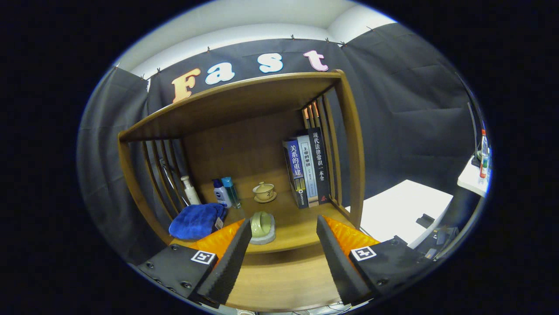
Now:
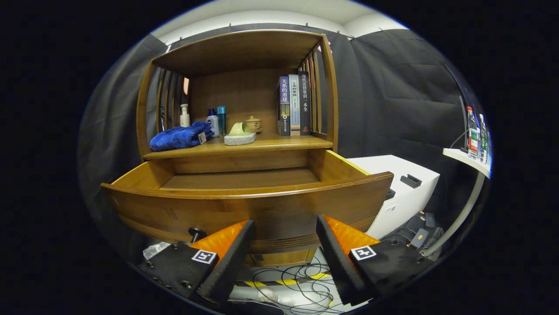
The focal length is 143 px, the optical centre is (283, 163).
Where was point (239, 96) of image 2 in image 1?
[242, 157]
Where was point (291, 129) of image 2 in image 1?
[309, 202]
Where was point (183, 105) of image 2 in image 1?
[184, 178]
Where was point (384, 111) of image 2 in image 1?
[393, 130]
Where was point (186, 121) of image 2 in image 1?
[194, 196]
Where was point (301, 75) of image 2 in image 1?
[312, 135]
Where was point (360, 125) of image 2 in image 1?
[372, 151]
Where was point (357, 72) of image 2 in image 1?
[358, 91]
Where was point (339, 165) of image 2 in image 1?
hidden
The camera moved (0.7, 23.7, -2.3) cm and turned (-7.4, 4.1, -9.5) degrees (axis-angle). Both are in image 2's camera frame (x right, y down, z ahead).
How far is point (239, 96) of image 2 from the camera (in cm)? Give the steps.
In image 1: (242, 157)
Lens distortion: too large to triangulate
Estimated depth ≈ 61.1 cm
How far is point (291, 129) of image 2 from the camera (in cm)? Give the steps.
In image 1: (309, 202)
Lens distortion: too large to triangulate
Estimated depth ≈ 50.0 cm
